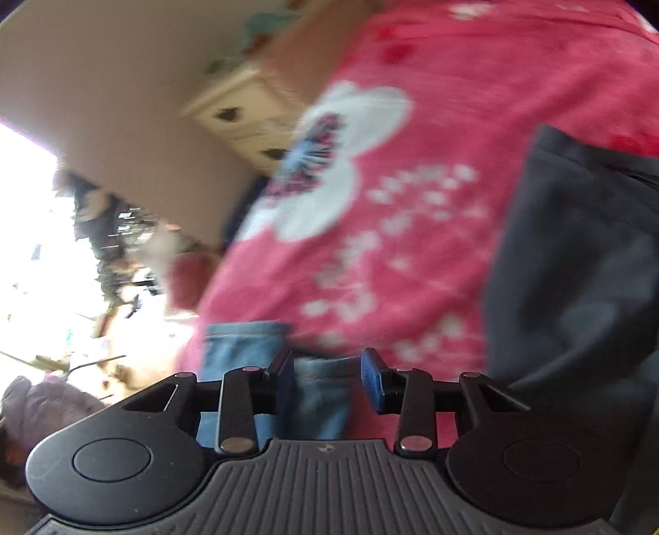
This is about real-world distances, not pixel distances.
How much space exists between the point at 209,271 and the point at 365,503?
54.88 inches

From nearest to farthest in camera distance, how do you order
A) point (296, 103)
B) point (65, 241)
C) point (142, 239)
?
point (296, 103), point (142, 239), point (65, 241)

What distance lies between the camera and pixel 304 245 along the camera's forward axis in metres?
0.25

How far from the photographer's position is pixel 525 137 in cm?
15.1

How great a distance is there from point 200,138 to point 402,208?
102.6 cm

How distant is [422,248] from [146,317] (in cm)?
194.9

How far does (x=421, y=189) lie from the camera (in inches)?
7.59

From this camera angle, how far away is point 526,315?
11.0 cm

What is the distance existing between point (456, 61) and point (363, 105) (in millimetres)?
104

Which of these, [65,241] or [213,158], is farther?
[65,241]

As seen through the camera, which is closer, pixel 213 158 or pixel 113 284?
pixel 213 158

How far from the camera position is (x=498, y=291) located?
0.425ft

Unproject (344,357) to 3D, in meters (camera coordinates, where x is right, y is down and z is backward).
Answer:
(0.011, 0.045, -0.172)

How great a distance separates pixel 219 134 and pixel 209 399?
95.3cm

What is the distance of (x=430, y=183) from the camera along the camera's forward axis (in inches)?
7.47

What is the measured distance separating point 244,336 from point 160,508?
150 millimetres

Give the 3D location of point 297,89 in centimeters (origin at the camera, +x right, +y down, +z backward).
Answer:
(-5.4, -35.4, -48.9)

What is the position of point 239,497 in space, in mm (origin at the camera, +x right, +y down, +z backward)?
(-14, 36, -40)

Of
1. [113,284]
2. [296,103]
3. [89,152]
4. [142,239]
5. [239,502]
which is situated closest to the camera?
[239,502]

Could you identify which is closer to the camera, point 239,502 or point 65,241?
point 239,502

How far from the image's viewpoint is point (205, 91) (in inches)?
24.71

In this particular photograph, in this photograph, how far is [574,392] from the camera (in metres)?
0.08

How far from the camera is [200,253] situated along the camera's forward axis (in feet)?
4.40
